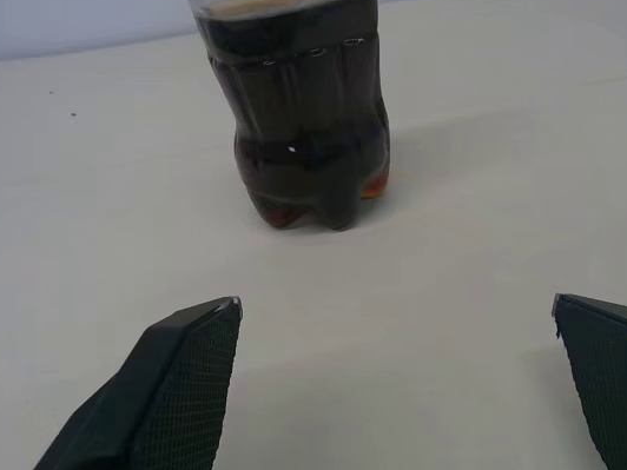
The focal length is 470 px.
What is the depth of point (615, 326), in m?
0.080
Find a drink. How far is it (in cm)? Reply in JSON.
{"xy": [294, 53], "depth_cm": 15.5}
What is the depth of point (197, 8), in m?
0.157
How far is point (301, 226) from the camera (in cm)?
20.8
